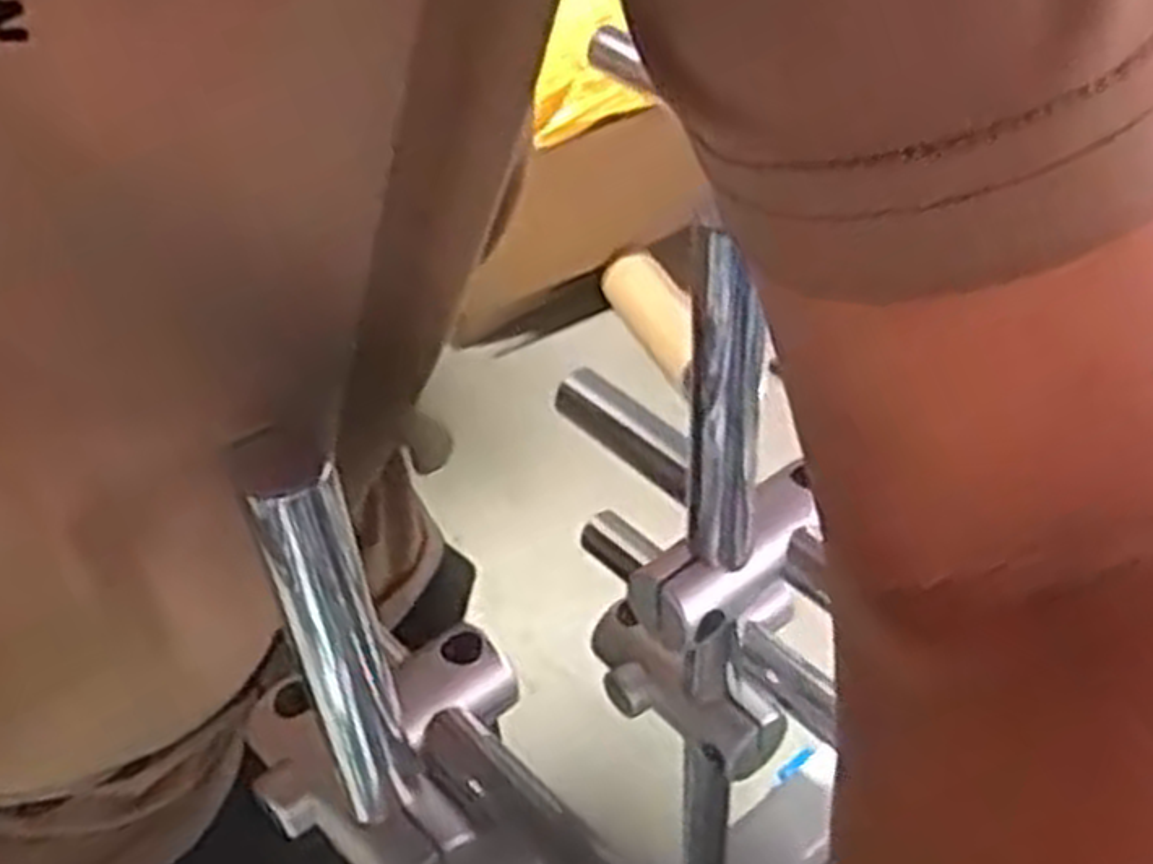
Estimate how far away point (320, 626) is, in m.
0.32
